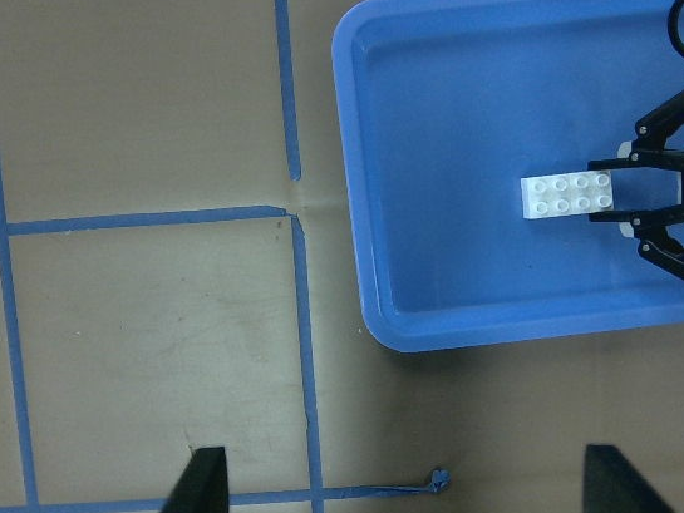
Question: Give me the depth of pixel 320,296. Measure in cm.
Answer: 47.8 cm.

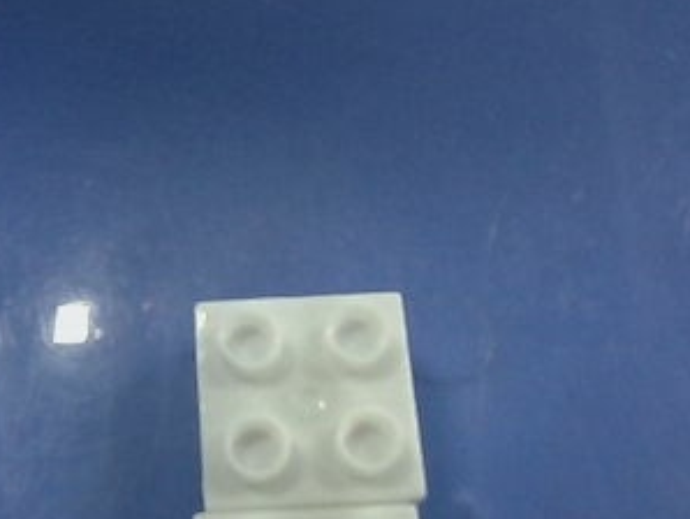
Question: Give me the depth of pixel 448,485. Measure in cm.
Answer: 17.7 cm.

